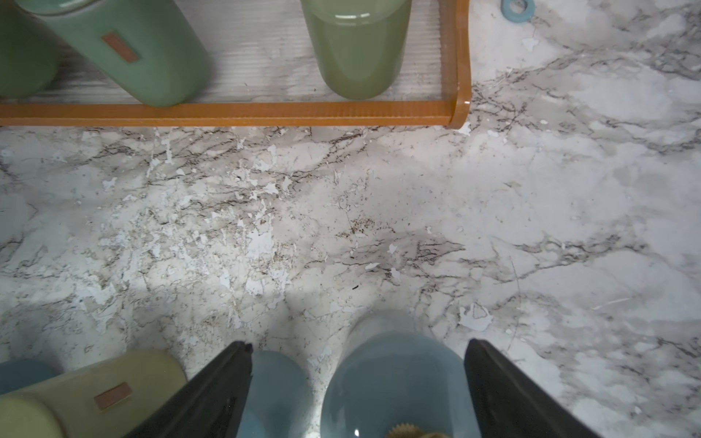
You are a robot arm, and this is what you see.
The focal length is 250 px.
What distance separates the surface at (315, 313) from the camera (cm)? Round it. Leave out the unit. 20
What distance separates the surface at (492, 206) from the camera (cm)? Round it. Leave out the unit. 21
What distance separates the surface at (560, 284) from the camera (cm)? Round it. Leave out the unit. 20
What distance separates the surface at (263, 174) from the camera (cm)? Round it. Leave out the unit. 23
What distance separates the surface at (270, 27) from the camera (cm)? Round it. Leave out the unit. 26
